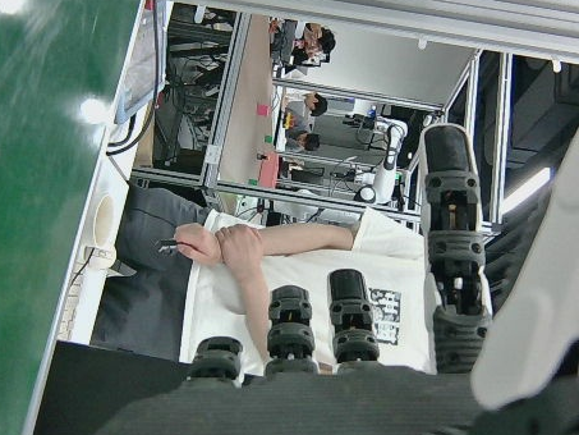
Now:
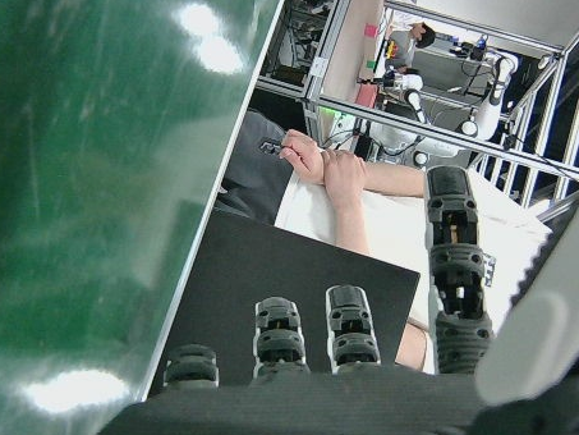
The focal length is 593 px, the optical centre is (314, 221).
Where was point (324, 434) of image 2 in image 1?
on the gripper
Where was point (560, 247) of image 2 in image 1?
on the gripper
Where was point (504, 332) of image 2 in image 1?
on the gripper
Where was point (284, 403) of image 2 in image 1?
on the gripper
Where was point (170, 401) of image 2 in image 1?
on the gripper
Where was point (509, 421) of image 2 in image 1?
on the gripper
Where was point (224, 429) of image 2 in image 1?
on the gripper
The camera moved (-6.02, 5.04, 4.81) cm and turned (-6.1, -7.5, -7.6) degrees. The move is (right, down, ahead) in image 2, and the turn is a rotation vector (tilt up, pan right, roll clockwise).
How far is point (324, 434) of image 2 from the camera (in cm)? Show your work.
Match in image 1: it moves with the camera, so can't triangulate
Depth ≈ 8.9 cm
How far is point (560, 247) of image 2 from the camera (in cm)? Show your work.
Match in image 1: it moves with the camera, so can't triangulate
Depth ≈ 8.1 cm
